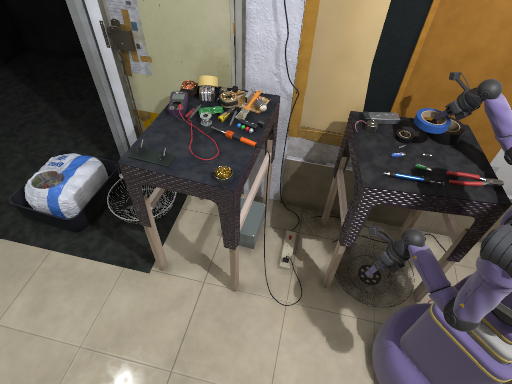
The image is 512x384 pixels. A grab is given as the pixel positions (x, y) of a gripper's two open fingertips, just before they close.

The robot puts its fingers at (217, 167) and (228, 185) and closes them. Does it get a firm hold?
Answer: Yes

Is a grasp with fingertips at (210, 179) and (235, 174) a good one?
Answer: Yes

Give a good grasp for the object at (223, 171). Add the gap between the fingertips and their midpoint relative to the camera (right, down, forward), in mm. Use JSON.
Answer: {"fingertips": [[210, 177], [236, 176]], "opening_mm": 82, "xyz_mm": [-104, -48, 1086]}

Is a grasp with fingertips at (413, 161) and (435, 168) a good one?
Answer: No

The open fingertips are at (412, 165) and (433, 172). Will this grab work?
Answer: Yes

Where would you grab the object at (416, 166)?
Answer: [[409, 165], [436, 172]]

